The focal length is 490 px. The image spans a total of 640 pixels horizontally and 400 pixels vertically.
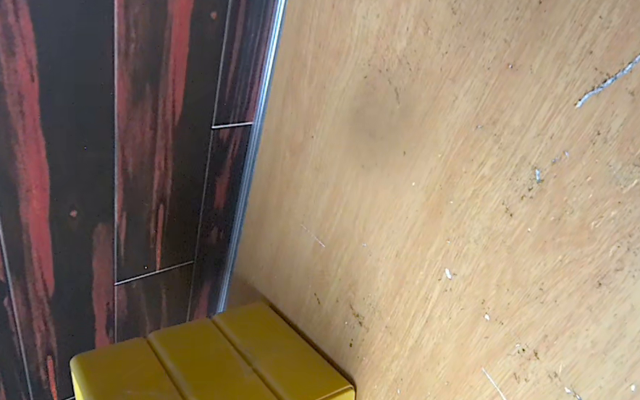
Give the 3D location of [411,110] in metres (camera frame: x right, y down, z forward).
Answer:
(0.076, -0.066, 0.386)

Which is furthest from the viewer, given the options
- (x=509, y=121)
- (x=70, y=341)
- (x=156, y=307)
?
(x=156, y=307)

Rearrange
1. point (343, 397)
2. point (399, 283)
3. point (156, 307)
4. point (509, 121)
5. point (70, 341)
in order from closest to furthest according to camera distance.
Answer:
point (509, 121)
point (399, 283)
point (343, 397)
point (70, 341)
point (156, 307)

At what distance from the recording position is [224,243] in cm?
77.5

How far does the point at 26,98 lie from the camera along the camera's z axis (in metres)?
0.495

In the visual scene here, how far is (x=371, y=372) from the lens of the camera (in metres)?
0.476

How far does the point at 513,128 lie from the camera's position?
0.307 m

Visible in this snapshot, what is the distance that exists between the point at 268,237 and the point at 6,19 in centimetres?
32.1

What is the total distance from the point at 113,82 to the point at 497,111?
1.278ft

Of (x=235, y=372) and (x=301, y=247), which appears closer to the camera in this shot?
(x=235, y=372)

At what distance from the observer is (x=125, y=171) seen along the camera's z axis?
1.975 feet

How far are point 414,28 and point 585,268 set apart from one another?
20.6 cm

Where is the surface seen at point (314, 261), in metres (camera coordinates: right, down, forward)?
(-0.002, 0.065, 0.543)

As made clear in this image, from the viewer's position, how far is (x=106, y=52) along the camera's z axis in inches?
19.99

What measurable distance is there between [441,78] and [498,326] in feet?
0.573

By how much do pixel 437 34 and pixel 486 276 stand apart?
16.8cm

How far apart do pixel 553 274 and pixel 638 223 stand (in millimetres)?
62

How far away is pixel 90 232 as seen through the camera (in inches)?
24.69

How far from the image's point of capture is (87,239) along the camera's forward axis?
0.632 metres

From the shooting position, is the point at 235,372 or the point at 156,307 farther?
the point at 156,307

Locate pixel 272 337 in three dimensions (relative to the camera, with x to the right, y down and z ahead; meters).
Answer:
(-0.051, 0.150, 0.566)

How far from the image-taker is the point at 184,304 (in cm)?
81.4

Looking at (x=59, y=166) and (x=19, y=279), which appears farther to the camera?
(x=19, y=279)
